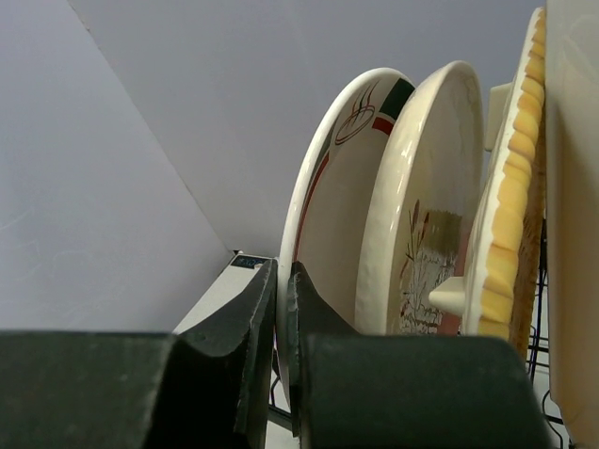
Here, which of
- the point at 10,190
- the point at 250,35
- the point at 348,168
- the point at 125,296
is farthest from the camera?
the point at 125,296

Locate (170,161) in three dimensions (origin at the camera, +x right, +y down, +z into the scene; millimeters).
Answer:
(-269, -132, 773)

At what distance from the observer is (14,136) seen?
55.7 cm

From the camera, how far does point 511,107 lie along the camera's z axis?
0.374ft

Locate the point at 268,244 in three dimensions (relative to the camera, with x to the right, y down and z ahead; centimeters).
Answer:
(-6.7, 4.3, 80.9)

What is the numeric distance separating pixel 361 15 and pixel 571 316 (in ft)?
1.325

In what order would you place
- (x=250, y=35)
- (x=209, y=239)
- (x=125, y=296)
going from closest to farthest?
(x=250, y=35)
(x=125, y=296)
(x=209, y=239)

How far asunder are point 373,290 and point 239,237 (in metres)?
0.734

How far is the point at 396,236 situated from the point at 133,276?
0.692m

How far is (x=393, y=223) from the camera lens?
0.128 metres

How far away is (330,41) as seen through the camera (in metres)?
0.466

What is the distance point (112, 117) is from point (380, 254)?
0.692 metres

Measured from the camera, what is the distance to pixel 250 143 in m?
0.643

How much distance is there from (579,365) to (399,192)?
0.325ft

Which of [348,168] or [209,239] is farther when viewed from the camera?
[209,239]

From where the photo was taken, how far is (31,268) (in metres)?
0.579

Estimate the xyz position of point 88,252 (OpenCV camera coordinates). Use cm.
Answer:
(-37.4, 5.0, 64.6)

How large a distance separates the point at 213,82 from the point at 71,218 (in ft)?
1.095

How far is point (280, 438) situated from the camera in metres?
0.471

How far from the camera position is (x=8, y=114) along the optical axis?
21.66 inches

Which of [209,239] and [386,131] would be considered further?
[209,239]

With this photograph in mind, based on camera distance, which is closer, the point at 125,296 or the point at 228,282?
the point at 125,296

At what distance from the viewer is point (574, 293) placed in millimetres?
132
